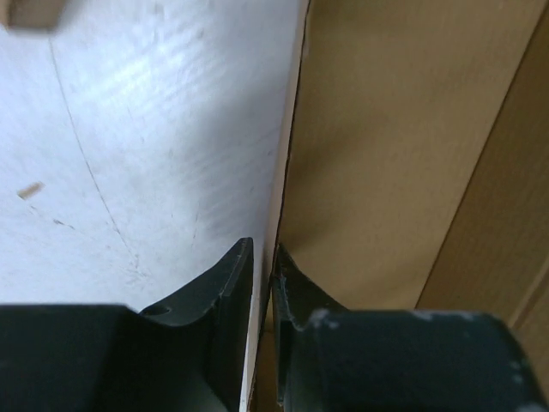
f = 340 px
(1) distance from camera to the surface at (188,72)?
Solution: Close to 12.3 centimetres.
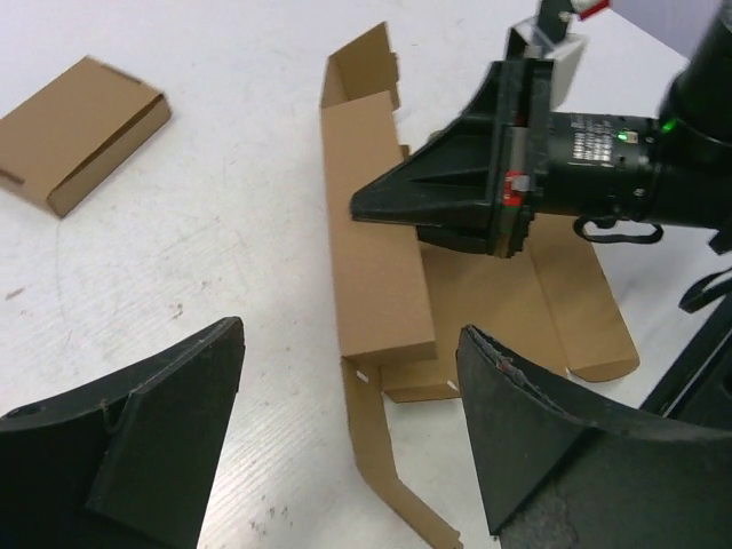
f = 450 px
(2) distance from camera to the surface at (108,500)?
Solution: Close to 7.3 centimetres.
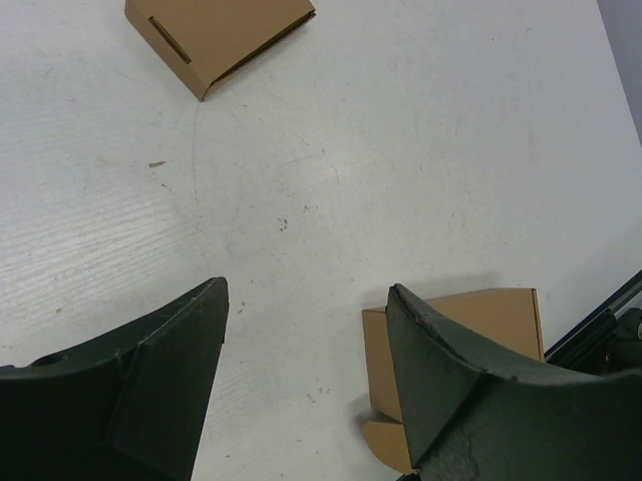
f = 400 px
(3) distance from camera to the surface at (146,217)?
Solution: Close to 29.6 centimetres.
